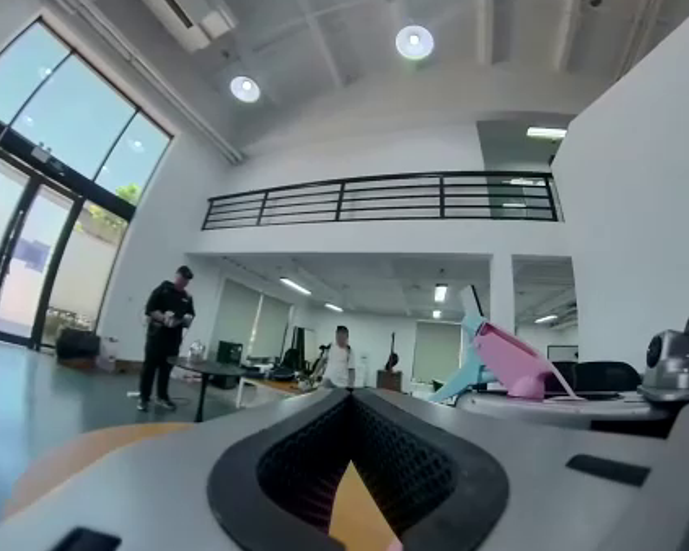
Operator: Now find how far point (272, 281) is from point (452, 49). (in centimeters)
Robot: Somewhere around 604.2 cm.
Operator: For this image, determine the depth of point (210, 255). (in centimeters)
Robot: It's 388.4 cm away.
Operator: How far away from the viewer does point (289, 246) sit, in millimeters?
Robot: 3272 mm, roughly.
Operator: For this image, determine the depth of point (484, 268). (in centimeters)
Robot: It's about 313.8 cm away.
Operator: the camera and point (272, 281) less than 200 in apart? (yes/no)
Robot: No.
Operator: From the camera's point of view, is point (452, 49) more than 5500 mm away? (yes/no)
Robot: No.
